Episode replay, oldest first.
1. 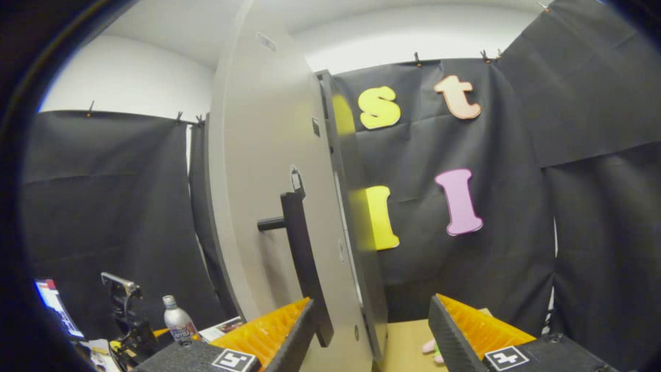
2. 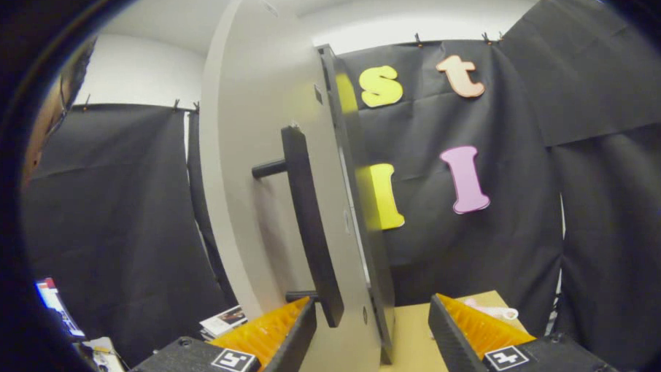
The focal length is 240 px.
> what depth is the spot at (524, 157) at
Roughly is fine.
Depth: 74 cm.
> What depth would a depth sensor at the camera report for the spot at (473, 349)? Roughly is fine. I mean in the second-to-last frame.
Its depth is about 6 cm.
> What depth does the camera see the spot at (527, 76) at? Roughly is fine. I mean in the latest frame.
It's about 66 cm away.
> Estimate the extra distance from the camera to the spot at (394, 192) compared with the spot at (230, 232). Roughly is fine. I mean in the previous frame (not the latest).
Roughly 85 cm.
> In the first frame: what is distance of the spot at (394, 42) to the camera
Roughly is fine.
Close to 113 cm.
